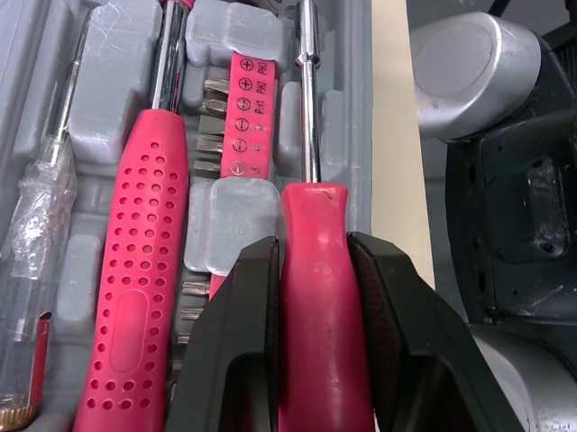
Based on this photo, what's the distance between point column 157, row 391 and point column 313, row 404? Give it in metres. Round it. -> Somewhere around 0.05 m.
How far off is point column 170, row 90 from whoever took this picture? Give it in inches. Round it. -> I'd estimate 5 in.
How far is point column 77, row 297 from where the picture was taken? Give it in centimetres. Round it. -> I'd estimate 11 cm.
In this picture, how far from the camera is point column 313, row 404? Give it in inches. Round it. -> About 3 in.
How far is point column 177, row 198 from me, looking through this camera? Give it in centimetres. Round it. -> Maybe 11 cm.
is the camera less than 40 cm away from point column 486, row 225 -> Yes
